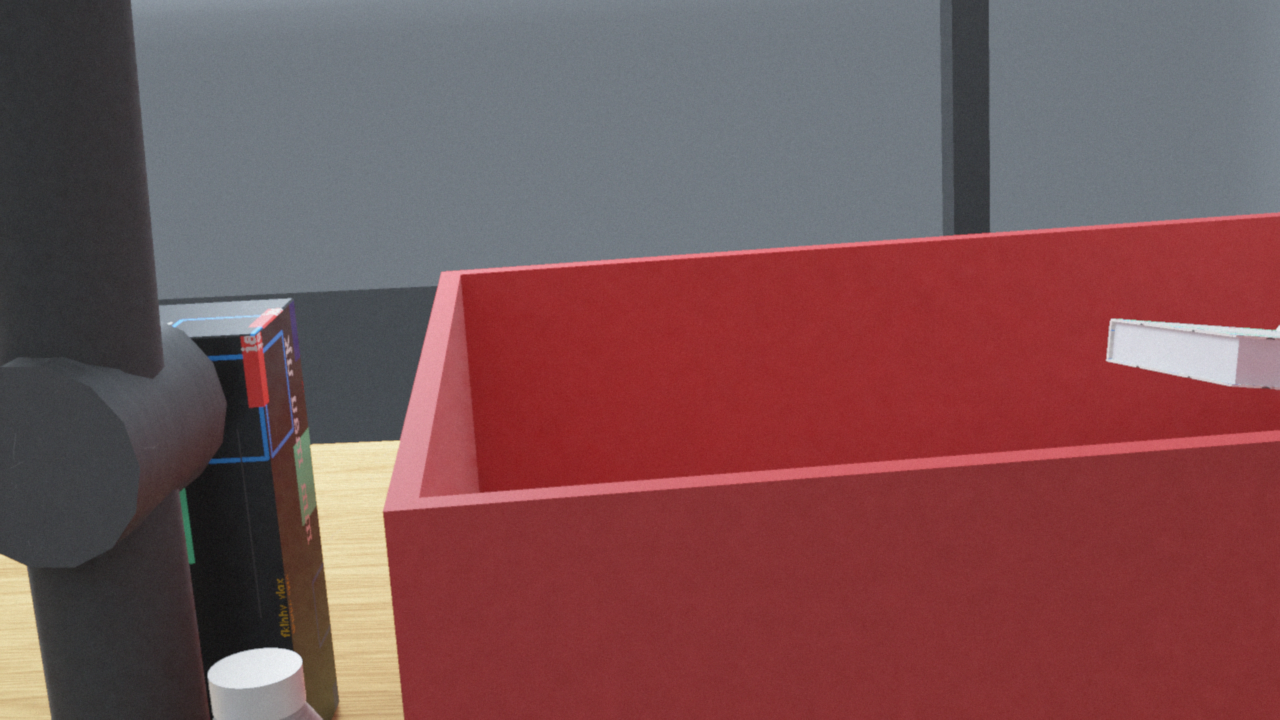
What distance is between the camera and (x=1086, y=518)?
0.53 meters

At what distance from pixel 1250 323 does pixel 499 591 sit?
1.887 ft

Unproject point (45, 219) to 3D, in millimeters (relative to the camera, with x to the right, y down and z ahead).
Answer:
(-202, -48, 552)

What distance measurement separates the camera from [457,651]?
52.6 centimetres

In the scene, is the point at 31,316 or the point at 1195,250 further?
the point at 1195,250

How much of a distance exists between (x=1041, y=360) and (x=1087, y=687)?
0.40 metres

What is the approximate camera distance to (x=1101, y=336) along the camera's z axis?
0.93 metres

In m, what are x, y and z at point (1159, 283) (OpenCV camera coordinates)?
(0.294, -0.043, 0.920)

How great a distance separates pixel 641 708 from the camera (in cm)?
53.5

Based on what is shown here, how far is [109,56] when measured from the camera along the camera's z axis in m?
0.55

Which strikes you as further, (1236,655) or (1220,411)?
(1220,411)

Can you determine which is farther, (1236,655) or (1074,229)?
(1074,229)

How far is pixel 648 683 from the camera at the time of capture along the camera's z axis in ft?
1.75

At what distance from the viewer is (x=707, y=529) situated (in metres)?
0.52

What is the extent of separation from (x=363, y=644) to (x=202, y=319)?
0.22 metres

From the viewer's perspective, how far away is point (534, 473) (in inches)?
36.23

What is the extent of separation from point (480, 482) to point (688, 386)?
0.425ft

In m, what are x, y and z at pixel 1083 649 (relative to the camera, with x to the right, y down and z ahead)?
(0.148, 0.097, 0.541)

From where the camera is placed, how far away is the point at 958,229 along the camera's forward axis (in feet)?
9.00

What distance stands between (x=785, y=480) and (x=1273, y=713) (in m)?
0.19

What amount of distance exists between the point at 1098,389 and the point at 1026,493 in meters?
0.43
